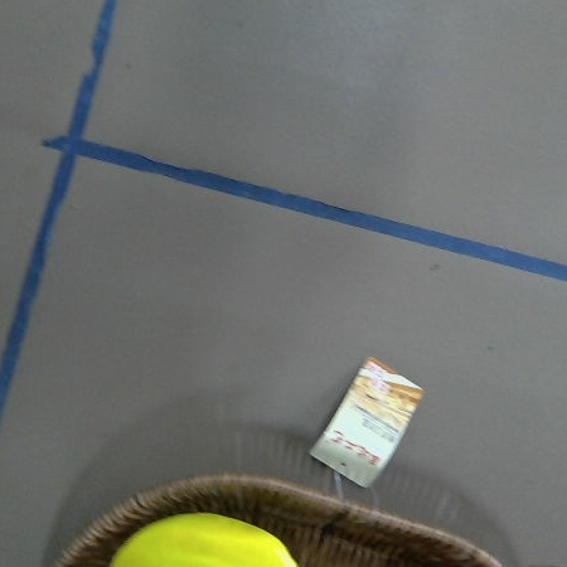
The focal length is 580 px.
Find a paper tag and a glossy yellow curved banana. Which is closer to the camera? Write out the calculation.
Paper tag: pixel (359, 440), depth ≈ 35.9 cm
Glossy yellow curved banana: pixel (194, 538), depth ≈ 31.2 cm
Depths: 31.2 < 35.9
Closer: glossy yellow curved banana
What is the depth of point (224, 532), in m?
0.318
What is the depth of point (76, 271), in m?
0.363
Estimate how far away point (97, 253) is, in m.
0.364
